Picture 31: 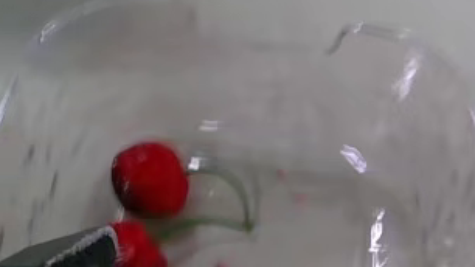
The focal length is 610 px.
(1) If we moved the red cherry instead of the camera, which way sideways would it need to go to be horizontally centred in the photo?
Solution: right
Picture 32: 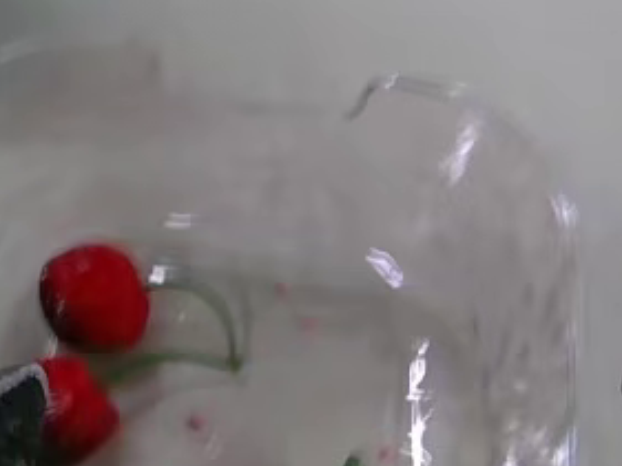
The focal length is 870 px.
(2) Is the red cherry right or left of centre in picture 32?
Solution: left
